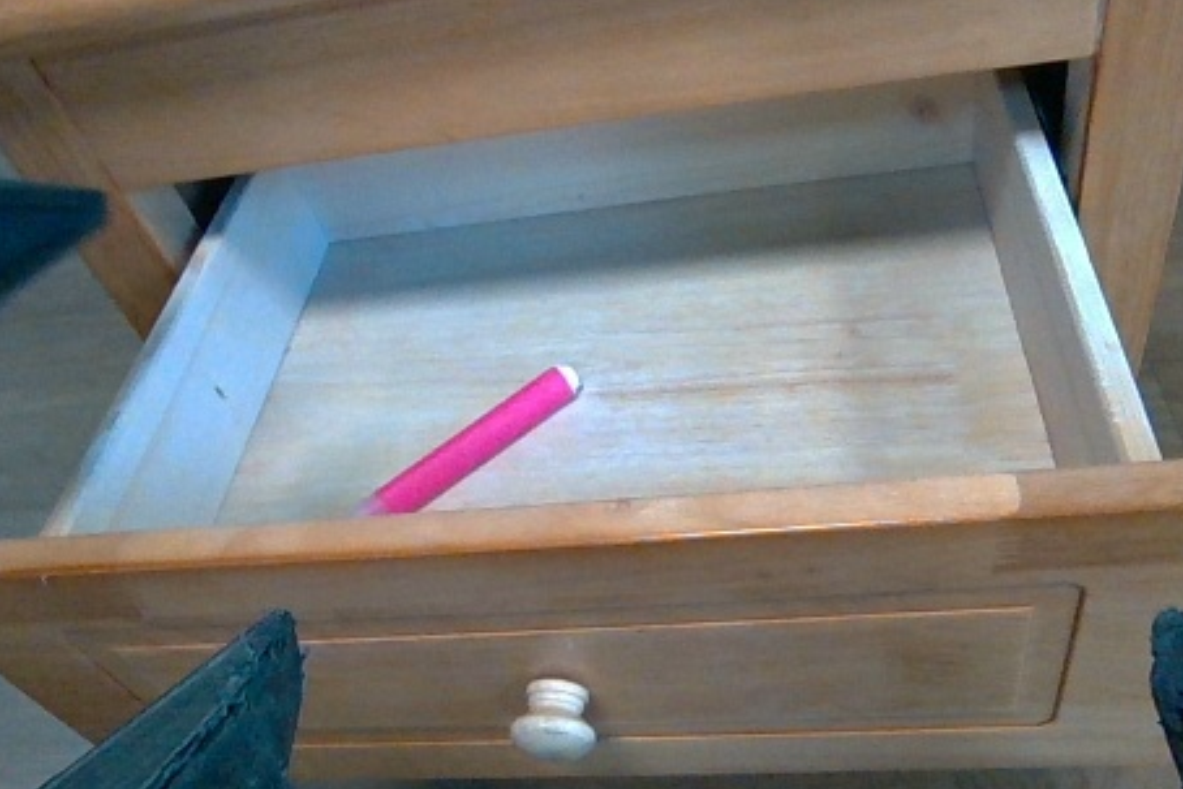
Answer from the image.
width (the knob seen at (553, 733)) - 2.1 cm
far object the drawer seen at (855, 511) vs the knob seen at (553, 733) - the knob
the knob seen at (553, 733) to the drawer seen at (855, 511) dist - 11.2 cm
